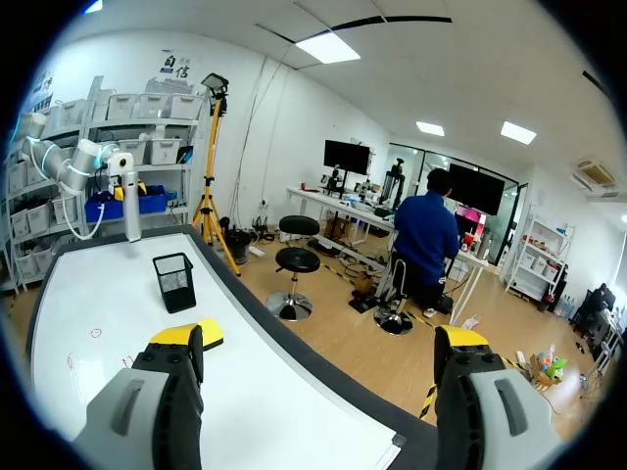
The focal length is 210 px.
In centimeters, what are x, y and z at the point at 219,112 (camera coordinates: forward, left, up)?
(153.9, 94.6, 122.4)

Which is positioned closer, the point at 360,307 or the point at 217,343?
the point at 217,343

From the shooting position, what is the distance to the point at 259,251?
236.8 centimetres

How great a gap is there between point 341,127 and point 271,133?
1681 mm

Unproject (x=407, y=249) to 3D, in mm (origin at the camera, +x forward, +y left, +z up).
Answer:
(1366, -623, -66)

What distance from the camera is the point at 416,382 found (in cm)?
102.4

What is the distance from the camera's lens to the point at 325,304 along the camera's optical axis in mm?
1758

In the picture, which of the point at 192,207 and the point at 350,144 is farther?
the point at 350,144

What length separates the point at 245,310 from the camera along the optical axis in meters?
0.406

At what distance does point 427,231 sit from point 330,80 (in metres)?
3.105

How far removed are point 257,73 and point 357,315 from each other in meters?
3.193

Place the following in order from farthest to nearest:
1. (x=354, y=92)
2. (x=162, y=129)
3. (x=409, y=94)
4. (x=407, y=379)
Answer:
(x=354, y=92) → (x=409, y=94) → (x=162, y=129) → (x=407, y=379)

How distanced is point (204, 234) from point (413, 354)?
7.212 feet

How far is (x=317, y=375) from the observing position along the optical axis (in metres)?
0.295

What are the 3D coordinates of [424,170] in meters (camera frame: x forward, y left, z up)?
(5.027, -2.968, 1.933)

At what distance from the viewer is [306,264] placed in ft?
4.512

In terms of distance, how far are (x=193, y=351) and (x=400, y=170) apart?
4.481 m

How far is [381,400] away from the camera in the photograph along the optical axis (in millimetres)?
254

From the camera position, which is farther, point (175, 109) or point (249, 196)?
point (249, 196)

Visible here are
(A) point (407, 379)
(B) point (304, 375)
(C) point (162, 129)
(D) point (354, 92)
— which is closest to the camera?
(B) point (304, 375)

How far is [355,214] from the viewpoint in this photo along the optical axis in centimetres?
197.3

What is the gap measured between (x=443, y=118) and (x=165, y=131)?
14.166 feet

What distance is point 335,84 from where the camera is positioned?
2.881 metres
